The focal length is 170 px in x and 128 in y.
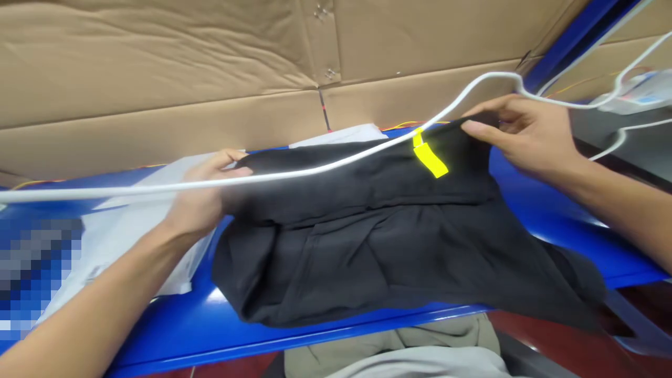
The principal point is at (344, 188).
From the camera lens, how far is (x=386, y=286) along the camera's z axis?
0.145 meters

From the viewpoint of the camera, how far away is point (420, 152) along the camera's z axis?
13.0cm

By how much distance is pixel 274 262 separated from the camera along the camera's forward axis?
6.69 inches

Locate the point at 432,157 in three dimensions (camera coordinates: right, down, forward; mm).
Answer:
(70, -33, 132)

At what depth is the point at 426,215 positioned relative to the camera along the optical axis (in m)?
0.204

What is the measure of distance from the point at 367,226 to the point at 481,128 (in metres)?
0.196

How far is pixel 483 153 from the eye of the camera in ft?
0.712

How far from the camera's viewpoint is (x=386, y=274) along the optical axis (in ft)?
0.511

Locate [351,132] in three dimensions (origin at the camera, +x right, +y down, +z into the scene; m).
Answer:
(0.016, -0.152, 0.335)

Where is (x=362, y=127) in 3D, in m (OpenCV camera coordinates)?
(0.039, -0.169, 0.340)

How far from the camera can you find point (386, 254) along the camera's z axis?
171mm

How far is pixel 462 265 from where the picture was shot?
0.534ft

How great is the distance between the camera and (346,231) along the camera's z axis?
0.619 feet
